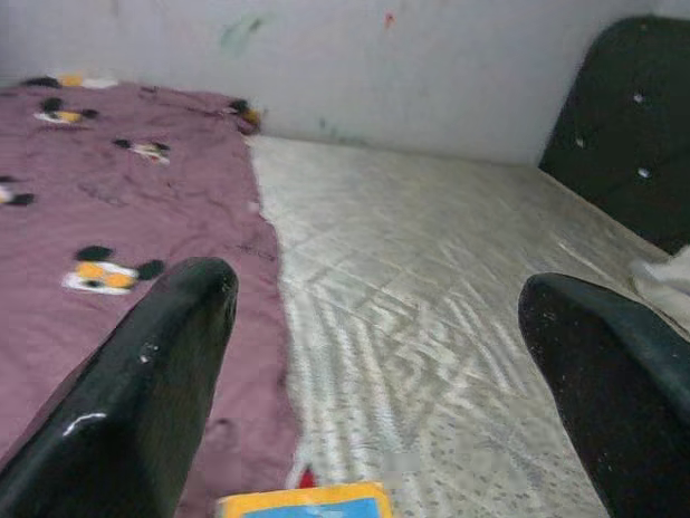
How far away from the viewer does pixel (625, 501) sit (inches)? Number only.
2.6
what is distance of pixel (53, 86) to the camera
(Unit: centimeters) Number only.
112.5
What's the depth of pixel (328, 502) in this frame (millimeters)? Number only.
434
